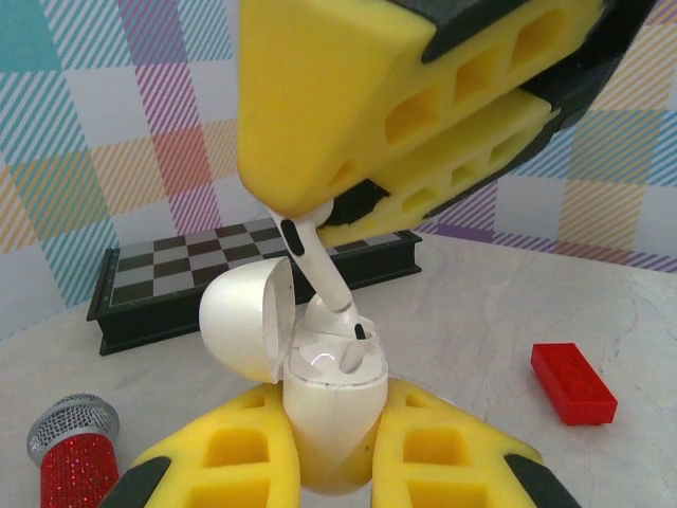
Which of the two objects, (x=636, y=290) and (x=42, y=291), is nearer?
(x=636, y=290)

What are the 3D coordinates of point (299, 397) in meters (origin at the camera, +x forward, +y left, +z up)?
(0.072, 0.006, -0.025)

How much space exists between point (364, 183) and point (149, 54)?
0.575 m

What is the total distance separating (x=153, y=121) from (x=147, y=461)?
590 mm

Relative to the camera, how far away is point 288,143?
0.068m

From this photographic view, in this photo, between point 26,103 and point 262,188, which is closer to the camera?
point 262,188

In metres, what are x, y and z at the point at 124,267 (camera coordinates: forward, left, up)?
(0.477, 0.241, -0.014)

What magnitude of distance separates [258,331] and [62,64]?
53.8cm

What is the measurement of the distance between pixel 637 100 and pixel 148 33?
1.998 ft

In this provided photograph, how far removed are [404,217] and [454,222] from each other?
0.592m

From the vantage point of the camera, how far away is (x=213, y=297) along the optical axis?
7.6 centimetres

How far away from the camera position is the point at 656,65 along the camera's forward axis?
46.0 cm

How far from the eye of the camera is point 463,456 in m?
0.064

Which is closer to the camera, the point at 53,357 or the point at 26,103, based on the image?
the point at 53,357

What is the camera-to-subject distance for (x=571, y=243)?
22.71 inches

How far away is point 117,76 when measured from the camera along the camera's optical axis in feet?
1.687

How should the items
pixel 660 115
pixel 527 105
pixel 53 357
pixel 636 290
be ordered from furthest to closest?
pixel 660 115, pixel 636 290, pixel 53 357, pixel 527 105

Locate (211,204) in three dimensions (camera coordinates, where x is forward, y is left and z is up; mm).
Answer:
(672, 196, 82)

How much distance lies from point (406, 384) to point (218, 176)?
2.117 feet

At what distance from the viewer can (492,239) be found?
0.639m

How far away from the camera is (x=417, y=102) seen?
69 millimetres

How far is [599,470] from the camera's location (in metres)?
0.252

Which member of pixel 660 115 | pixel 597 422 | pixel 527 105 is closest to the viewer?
pixel 527 105
